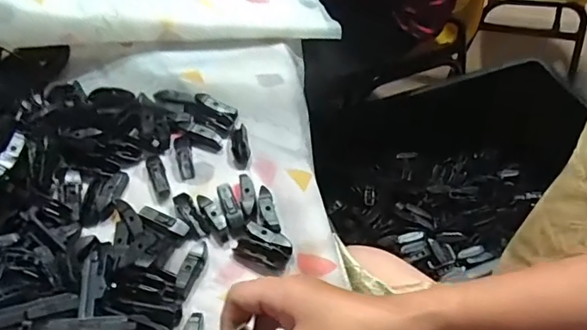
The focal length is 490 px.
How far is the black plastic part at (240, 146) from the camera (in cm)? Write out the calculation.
Endpoints: (237, 127), (244, 169)
Actual size: about 4.5 cm
Size in the image = sqrt((244 - 237)^2 + (169 - 127)^2) = 43 px
Distance from the camera = focal length * actual size / size in the image = 490 * 4.5 / 43 = 51.3 cm
